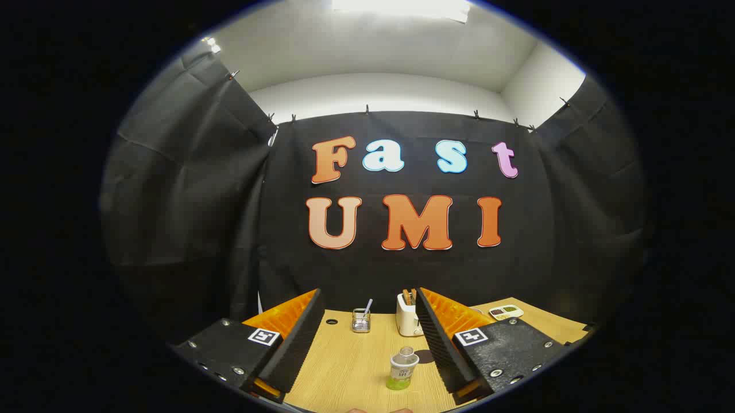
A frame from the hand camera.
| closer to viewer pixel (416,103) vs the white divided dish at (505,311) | The white divided dish at (505,311) |
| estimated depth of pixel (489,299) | 80 cm |
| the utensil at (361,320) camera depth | 65 cm |
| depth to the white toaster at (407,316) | 57 cm |
